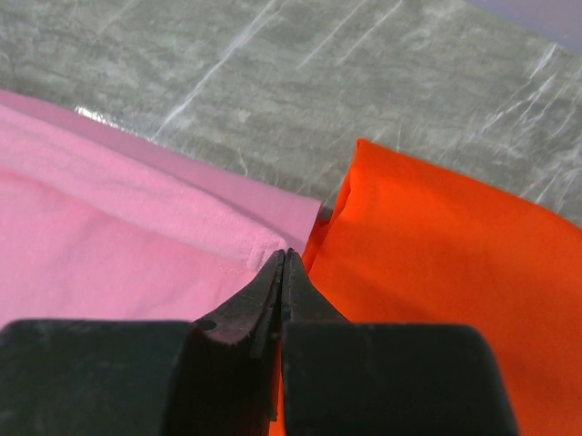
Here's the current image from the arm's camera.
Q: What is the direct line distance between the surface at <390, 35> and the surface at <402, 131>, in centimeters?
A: Best guess: 6.4cm.
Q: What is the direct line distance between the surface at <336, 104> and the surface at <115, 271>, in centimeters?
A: Best guess: 18.0cm.
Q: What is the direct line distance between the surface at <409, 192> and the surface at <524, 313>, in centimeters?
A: Best guess: 9.5cm.
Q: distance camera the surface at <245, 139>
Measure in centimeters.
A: About 23.3cm.
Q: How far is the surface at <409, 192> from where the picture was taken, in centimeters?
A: It's roughly 19.9cm from the lens.
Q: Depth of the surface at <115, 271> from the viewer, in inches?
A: Depth: 9.1in.
